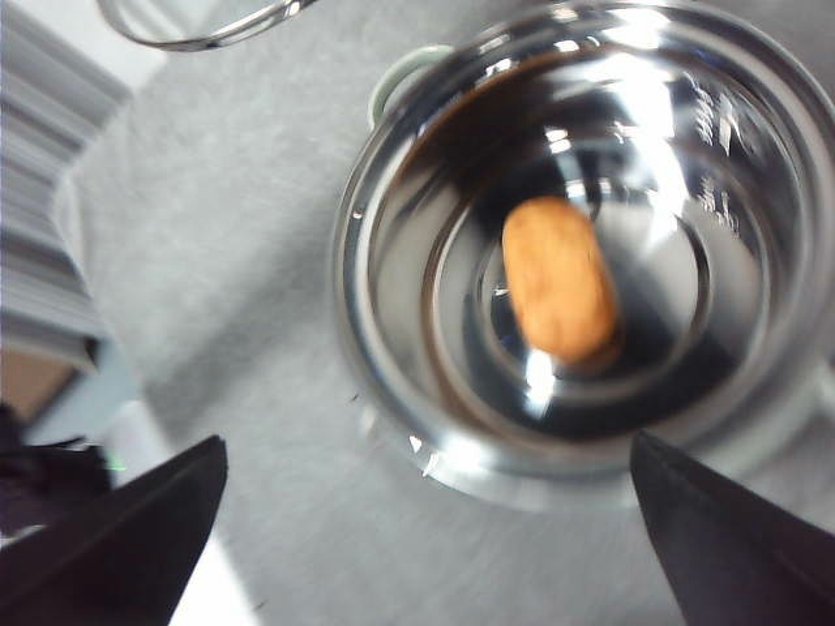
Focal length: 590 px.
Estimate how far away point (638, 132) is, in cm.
31.9
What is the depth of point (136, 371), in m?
0.541
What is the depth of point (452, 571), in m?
0.372
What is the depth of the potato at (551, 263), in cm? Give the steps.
Actual size: about 9.3 cm
Endpoints: (530, 200), (584, 361)
Apparent size = sqrt((584 - 530)^2 + (361 - 200)^2) = 170 px
Distance from the camera = focal length * actual size / apparent size = 590 * 9.3 / 170 = 32.3 cm
